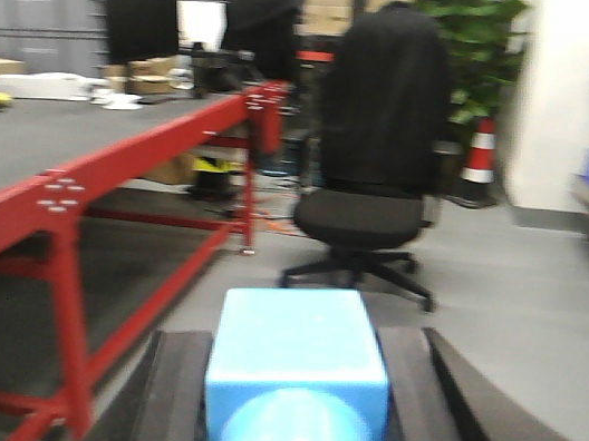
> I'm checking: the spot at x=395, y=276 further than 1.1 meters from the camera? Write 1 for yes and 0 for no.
1
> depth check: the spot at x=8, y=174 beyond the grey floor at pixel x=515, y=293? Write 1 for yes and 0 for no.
0
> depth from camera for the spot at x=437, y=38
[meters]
2.058 meters
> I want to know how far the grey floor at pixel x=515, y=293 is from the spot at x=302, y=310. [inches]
94.2 inches
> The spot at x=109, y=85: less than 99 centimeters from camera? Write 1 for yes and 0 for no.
0
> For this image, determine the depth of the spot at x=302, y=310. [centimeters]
10.6 centimeters
